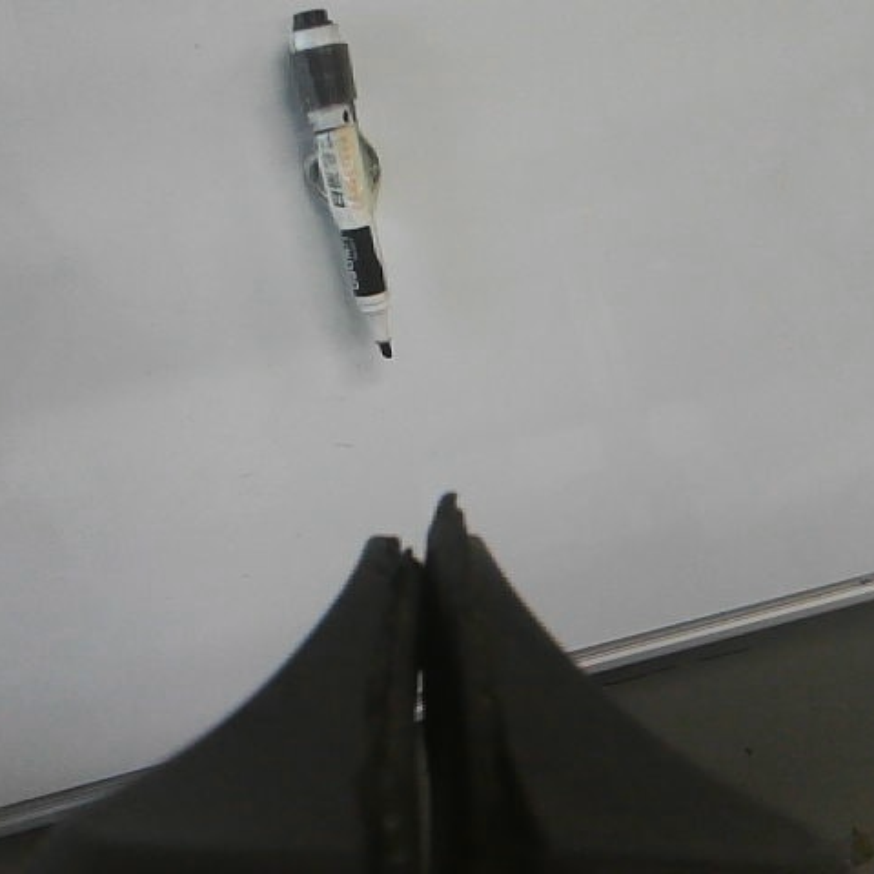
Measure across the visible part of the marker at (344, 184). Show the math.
True size ≈ 2.0 cm
Edges: (321, 190), (370, 178)
Apparent size = √((370 - 321)² + (190 - 178)²) = 50 px
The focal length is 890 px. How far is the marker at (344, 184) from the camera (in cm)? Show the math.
Depth = focal length · true size / apparent size = 890 · 2.0 / 50 = 35.6 cm
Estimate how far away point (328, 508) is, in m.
0.437
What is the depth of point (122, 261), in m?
0.372
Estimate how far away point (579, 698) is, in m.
0.079
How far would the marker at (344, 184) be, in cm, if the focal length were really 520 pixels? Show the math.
Depth = focal length · true size / apparent size = 520 · 2.0 / 50 = 20.8 cm
